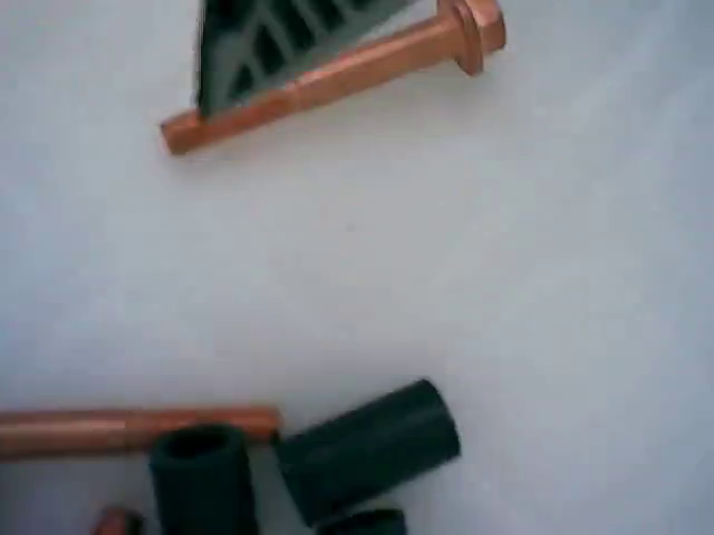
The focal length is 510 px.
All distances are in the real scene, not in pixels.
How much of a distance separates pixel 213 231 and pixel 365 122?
8.9 cm

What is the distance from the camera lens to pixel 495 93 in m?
0.247

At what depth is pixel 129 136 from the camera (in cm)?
23.7

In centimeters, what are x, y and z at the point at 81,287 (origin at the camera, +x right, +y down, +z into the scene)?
(-12.4, 1.3, 23.5)

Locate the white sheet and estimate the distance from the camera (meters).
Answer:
[536,256], 0.247 meters

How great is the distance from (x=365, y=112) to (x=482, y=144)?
0.059 meters

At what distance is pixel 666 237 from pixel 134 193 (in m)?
0.257

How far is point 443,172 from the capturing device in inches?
9.69

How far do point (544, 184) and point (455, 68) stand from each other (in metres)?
0.071

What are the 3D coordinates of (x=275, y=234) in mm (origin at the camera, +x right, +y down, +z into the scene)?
(-36, -12, 242)

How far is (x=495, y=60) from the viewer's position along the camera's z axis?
9.74 inches

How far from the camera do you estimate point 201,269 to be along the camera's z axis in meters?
0.239

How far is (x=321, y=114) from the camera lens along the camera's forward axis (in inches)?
9.52

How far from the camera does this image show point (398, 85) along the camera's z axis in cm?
24.4

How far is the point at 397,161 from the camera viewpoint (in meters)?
0.245

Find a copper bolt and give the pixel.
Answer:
(335, 77)
